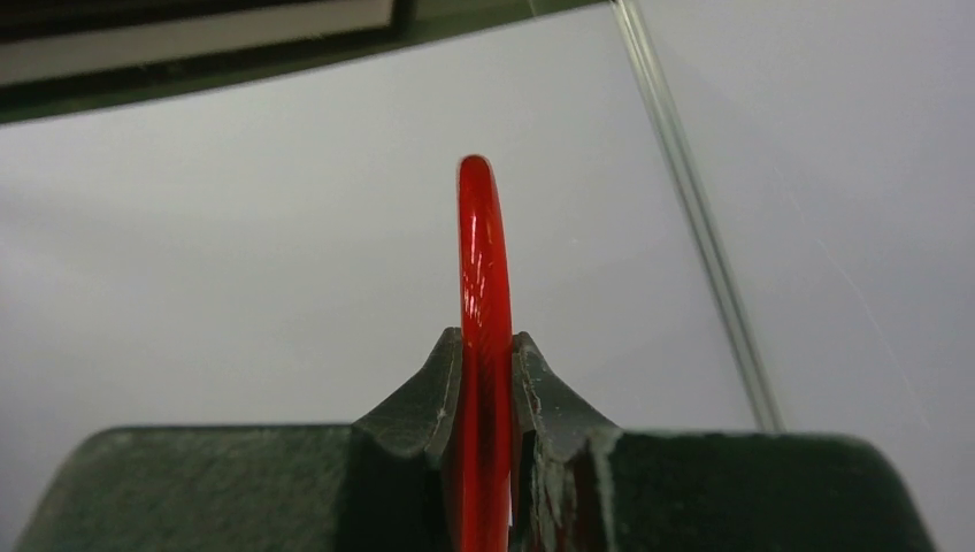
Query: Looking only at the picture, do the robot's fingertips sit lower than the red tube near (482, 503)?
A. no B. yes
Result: A
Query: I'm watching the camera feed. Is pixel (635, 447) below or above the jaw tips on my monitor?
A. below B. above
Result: A
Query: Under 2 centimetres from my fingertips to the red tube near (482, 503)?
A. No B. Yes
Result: A
